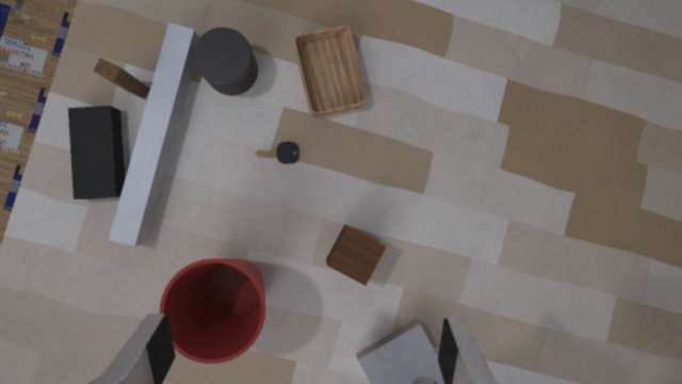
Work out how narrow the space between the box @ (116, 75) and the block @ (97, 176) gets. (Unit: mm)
18

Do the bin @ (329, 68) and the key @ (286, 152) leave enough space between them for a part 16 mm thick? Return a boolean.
true

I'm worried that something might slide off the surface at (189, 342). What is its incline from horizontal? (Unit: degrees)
82

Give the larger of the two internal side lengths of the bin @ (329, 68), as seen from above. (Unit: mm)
71

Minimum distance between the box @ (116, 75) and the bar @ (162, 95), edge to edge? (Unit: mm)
10

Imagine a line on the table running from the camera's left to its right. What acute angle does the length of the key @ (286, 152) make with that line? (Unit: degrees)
1

